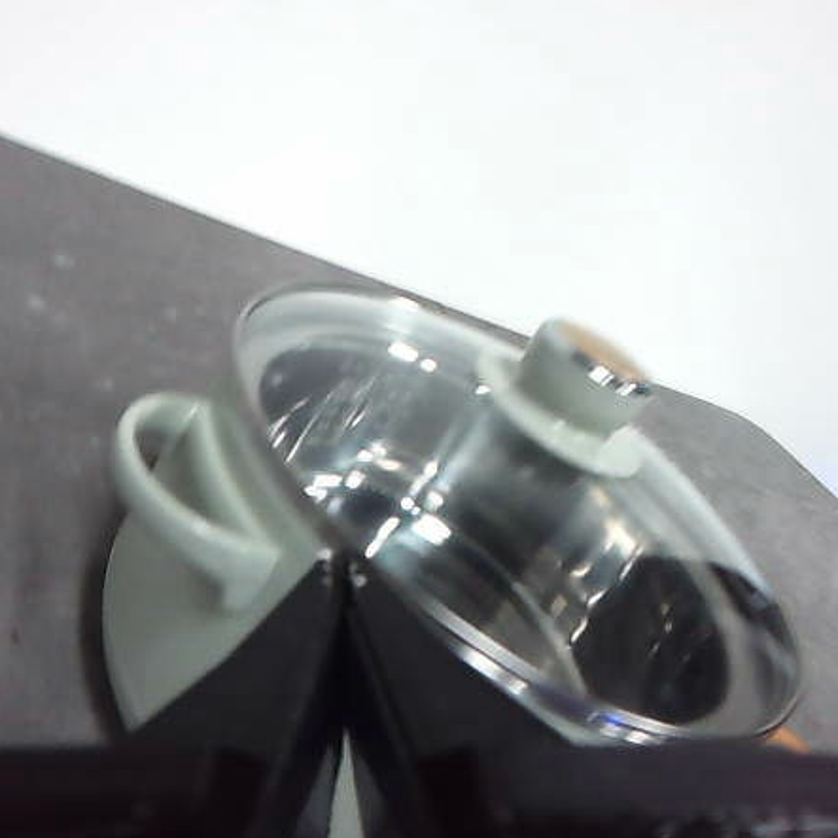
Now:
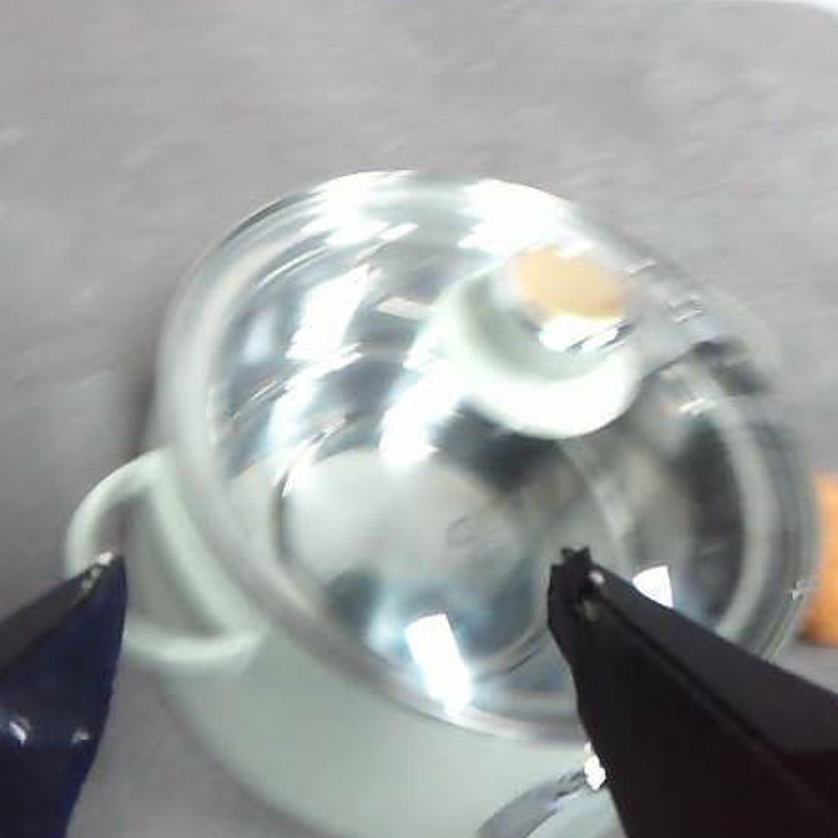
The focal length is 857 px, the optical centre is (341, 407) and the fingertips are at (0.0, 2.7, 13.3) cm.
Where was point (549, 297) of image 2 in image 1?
[591, 351]
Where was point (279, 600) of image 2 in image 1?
[317, 511]
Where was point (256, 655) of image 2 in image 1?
[269, 573]
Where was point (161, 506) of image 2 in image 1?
[205, 434]
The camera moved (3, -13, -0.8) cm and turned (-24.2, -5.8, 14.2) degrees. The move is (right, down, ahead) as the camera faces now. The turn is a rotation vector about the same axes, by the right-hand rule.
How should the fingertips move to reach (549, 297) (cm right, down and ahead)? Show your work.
Match in image 1: (591, 351)
Lens distortion: small
Without the rotation = (591, 351) rotated by (24.2, 5.8, -14.2) degrees = (658, -143)
Shift in y = -143 - 297 = -440 px
Pixels from centre = -143 - 407 = -550 px
Depth = (focal length * move down - pixels from centre * move ahead) / shift = (857 * (-13) - (-550) * (-0.8)) / (-440) = (-11141 - 440) / (-440) = -11581 / (-440) = 26.3 cm
Right of the camera = (x - centre x) * depth / focal length = (549 - 341) * 26.3 / 857 = 6.4 cm
Down from the camera = (y - centre y) * depth / focal length = (297 - 407) * 26.3 / 857 = -3.4 cm
From the fingertips = (right, down, depth) - fingertips = (6.4, -3.4, 26.3) - (0.0, 2.7, 13.3) = (6.4, -6.1, 13.0) cm
If I closed now, would that point be between the fingertips? no
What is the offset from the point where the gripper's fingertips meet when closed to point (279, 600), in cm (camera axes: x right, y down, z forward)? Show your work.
Match in image 1: (317, 511)
Lens distortion: small
Without the rotation = (317, 511) rotated by (24.2, 5.8, -14.2) degrees = (386, 135)
Shift in y = 135 - 600 = -465 px
Pixels from centre = 135 - 407 = -272 px
Depth = (focal length * move down - pixels from centre * move ahead) / shift = (857 * (-13) - (-272) * (-0.8)) / (-465) = (-11141 - 217.6) / (-465) = -11358.6 / (-465) = 24.4 cm
Right of the camera = (x - centre x) * depth / focal length = (279 - 341) * 24.4 / 857 = -1.8 cm
Down from the camera = (y - centre y) * depth / focal length = (600 - 407) * 24.4 / 857 = 5.5 cm
From the fingertips = (right, down, depth) - fingertips = (-1.8, 5.5, 24.4) - (0.0, 2.7, 13.3) = (-1.8, 2.8, 11.1) cm
If I closed now, would that point be between the fingertips? no
